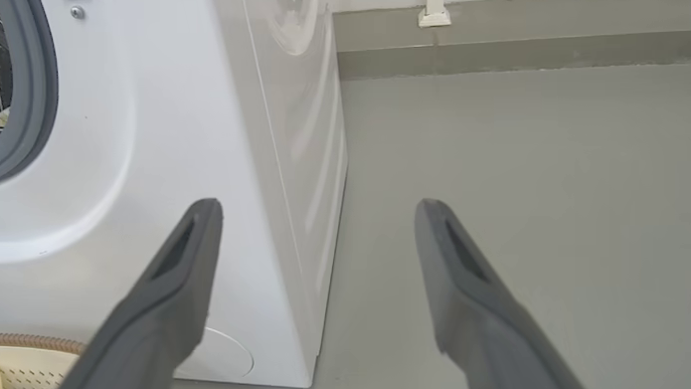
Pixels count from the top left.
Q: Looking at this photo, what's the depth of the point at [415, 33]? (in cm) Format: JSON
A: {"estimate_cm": 101.4}
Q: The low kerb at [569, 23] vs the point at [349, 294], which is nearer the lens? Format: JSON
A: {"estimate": "point at [349, 294]"}
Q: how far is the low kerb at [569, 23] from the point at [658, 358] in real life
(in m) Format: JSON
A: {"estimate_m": 0.678}
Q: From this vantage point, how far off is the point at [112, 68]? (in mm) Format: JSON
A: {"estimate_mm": 309}
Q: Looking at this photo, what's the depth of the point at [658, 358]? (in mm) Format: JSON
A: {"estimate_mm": 532}
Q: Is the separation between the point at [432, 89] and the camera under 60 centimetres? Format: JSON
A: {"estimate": false}
